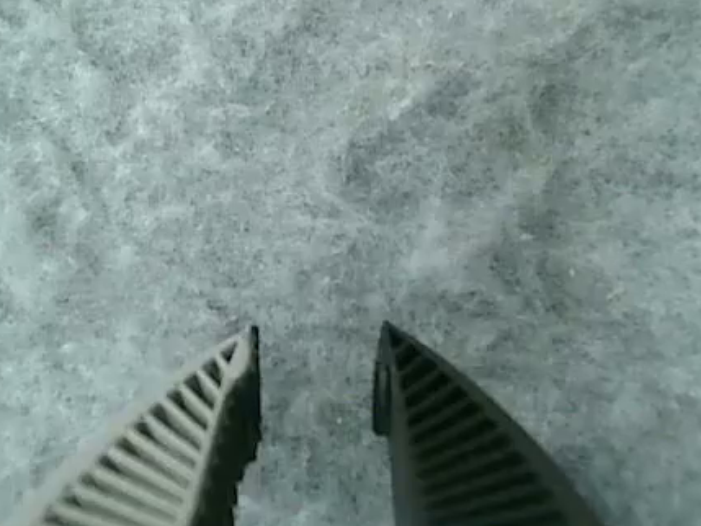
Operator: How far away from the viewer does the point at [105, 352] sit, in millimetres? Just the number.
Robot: 145
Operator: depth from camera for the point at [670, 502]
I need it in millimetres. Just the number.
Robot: 137
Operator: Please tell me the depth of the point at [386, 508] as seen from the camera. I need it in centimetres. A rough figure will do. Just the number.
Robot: 14
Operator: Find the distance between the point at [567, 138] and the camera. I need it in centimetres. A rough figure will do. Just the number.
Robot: 15
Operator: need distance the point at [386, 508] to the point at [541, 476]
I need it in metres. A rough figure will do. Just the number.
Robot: 0.05
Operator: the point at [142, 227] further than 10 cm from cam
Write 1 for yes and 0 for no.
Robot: 1
